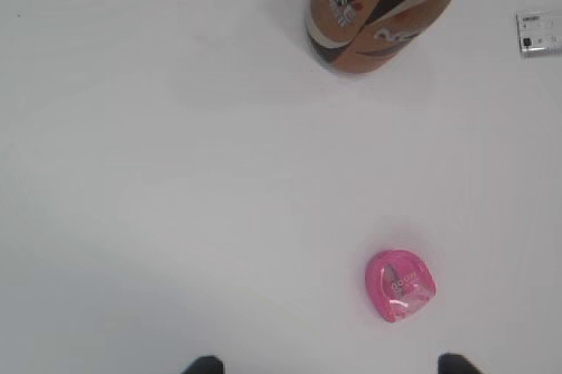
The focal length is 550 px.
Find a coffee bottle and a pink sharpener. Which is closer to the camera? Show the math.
Coffee bottle: at (356, 34), depth ≈ 28.1 cm
Pink sharpener: at (401, 286), depth ≈ 32.4 cm
Depths: 28.1 < 32.4
Closer to the camera: coffee bottle
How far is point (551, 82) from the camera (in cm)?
37.6
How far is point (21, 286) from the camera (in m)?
0.276
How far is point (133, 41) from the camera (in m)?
0.295
